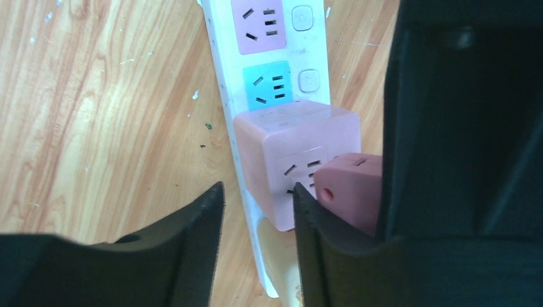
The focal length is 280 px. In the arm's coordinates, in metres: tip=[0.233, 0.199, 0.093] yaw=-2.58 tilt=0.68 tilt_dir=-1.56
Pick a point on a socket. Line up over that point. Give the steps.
Socket: pixel (266, 77)
Spot straight below the gripper: (254, 183)
Error right in the image ≈ 0.025 m
Error up in the image ≈ 0.055 m
Image right, in the arm's axes = (cos(yaw), sin(yaw)) = (cos(-2.58), sin(-2.58)) = (-0.846, -0.533)
Image up, in the arm's axes = (-sin(yaw), cos(yaw)) = (0.533, -0.846)
Move = error right * image right + error up * image up = 0.025 * (-0.846, -0.533) + 0.055 * (0.533, -0.846) = (0.008, -0.060) m
Target = tip + move = (0.233, 0.199) + (0.008, -0.060) = (0.241, 0.139) m
Length of the move = sqrt(0.008^2 + (-0.060)^2) = 0.061 m
Lined up already (within 0.02 m)? 0.061 >= 0.02, so no
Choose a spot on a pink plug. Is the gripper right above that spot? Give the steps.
Pink plug: pixel (348, 177)
Spot straight below the gripper: (254, 183)
Error right in the image ≈ 0.012 m
Error up in the image ≈ 0.025 m
Image right, in the arm's axes = (cos(yaw), sin(yaw)) = (cos(-2.58), sin(-2.58)) = (-0.846, -0.533)
Image up, in the arm's axes = (-sin(yaw), cos(yaw)) = (0.533, -0.846)
Move = error right * image right + error up * image up = 0.012 * (-0.846, -0.533) + 0.025 * (0.533, -0.846) = (0.003, -0.028) m
Target = tip + move = (0.233, 0.199) + (0.003, -0.028) = (0.236, 0.171) m
Length of the move = sqrt(0.003^2 + (-0.028)^2) = 0.028 m
Lined up (within 0.02 m)? 0.028 >= 0.02, so no
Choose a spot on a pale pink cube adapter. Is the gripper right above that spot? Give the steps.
Pale pink cube adapter: pixel (292, 134)
Spot straight below the gripper: (254, 183)
Error right in the image ≈ 0.016 m
Error up in the image ≈ 0.030 m
Image right, in the arm's axes = (cos(yaw), sin(yaw)) = (cos(-2.58), sin(-2.58)) = (-0.846, -0.533)
Image up, in the arm's axes = (-sin(yaw), cos(yaw)) = (0.533, -0.846)
Move = error right * image right + error up * image up = 0.016 * (-0.846, -0.533) + 0.030 * (0.533, -0.846) = (0.002, -0.034) m
Target = tip + move = (0.233, 0.199) + (0.002, -0.034) = (0.235, 0.165) m
Length of the move = sqrt(0.002^2 + (-0.034)^2) = 0.034 m
Lined up (within 0.02 m)? 0.034 >= 0.02, so no
